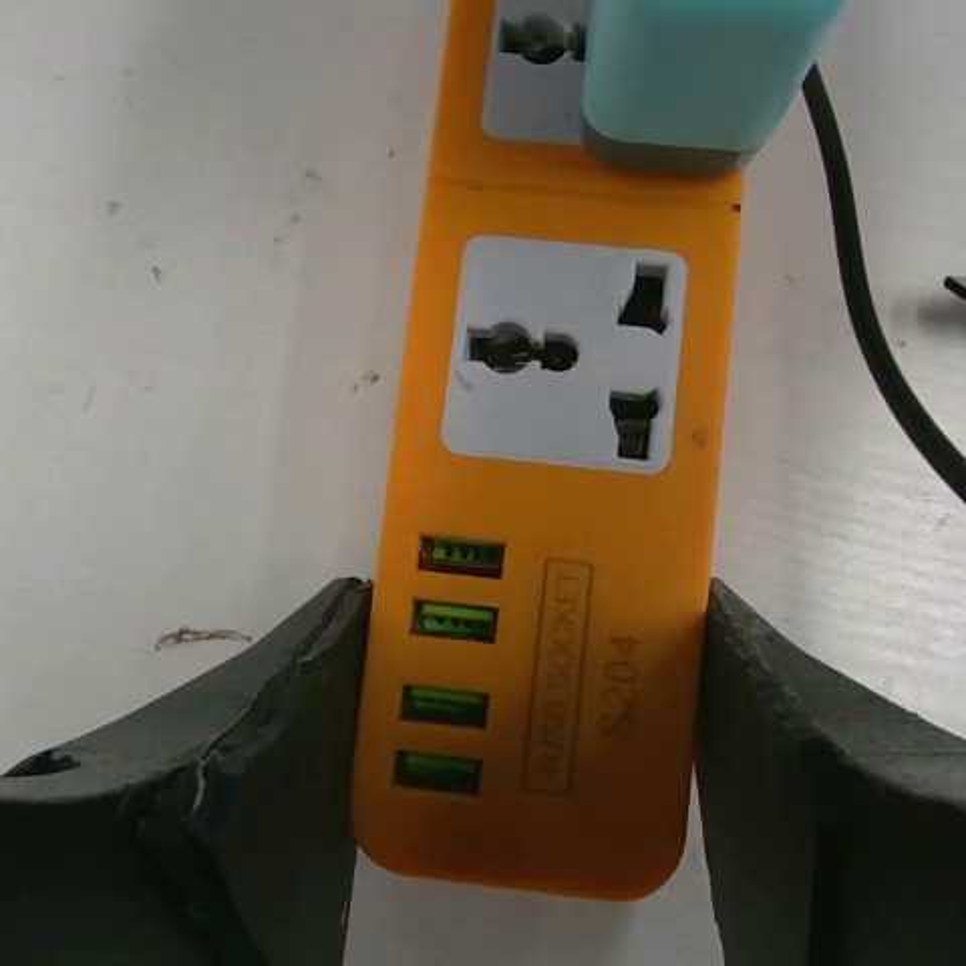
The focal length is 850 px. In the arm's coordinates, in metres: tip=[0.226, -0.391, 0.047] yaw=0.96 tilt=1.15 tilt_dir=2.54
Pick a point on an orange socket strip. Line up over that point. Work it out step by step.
Orange socket strip: pixel (566, 524)
Going straight down, the gripper lands at: (553, 576)
Error right in the image ≈ 0.003 m
Error up in the image ≈ 0.005 m
Image right, in the arm's axes = (cos(yaw), sin(yaw)) = (cos(0.96), sin(0.96)) = (0.574, 0.819)
Image up, in the arm's axes = (-sin(yaw), cos(yaw)) = (-0.819, 0.574)
Move = error right × image right + error up × image up = 0.003 × (0.574, 0.819) + 0.005 × (-0.819, 0.574) = (-0.002, 0.005) m
Goal = tip + move = (0.226, -0.391) + (-0.002, 0.005) = (0.224, -0.386) m
Length of the move = √((-0.002)² + 0.005²) = 0.005 m
Lined up before moving (within 0.02 m)? 0.005 < 0.02, so yes
